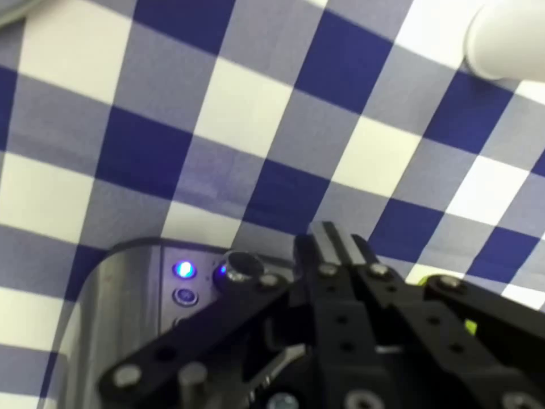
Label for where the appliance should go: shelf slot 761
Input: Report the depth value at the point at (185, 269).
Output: Somewhere near 21.1 cm.
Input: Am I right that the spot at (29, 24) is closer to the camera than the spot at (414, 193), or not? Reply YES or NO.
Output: YES
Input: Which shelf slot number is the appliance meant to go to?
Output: Slot 761
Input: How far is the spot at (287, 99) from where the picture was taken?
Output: Approximately 22.9 cm.
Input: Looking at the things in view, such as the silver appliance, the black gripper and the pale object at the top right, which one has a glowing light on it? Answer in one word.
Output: Appliance
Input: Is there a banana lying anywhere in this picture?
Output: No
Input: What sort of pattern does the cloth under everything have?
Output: A checkered pattern
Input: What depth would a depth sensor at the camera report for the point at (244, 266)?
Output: I'd say 20.9 cm.
